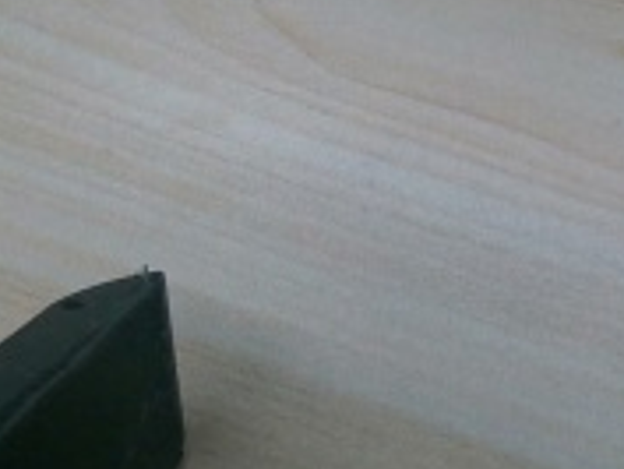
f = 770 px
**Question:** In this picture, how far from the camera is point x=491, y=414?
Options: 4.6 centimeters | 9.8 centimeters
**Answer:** 9.8 centimeters

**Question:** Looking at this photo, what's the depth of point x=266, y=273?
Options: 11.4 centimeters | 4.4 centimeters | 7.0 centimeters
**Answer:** 11.4 centimeters

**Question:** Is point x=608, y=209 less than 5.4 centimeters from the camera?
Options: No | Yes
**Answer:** No

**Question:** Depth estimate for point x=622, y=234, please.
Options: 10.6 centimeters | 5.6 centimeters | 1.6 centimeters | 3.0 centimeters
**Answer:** 10.6 centimeters

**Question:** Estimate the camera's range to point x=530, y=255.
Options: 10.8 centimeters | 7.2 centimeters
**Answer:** 10.8 centimeters

